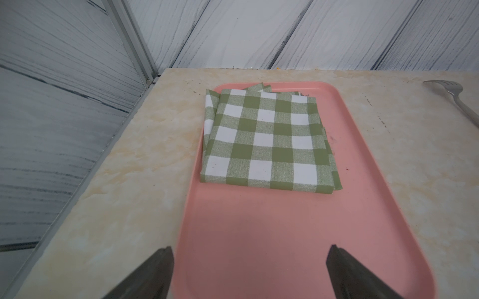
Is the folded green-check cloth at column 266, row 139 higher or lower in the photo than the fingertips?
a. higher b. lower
a
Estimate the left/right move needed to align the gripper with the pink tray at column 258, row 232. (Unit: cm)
Right 1.6 cm
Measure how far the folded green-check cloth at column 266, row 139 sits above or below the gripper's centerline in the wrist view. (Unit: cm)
Up 0.8 cm
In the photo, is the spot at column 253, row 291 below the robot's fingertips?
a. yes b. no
a
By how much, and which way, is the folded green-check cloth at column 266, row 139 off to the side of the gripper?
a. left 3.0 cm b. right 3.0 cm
b
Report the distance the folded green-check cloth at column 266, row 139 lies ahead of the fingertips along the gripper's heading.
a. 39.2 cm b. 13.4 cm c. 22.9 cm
b
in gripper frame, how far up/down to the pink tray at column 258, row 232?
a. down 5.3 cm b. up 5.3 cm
a
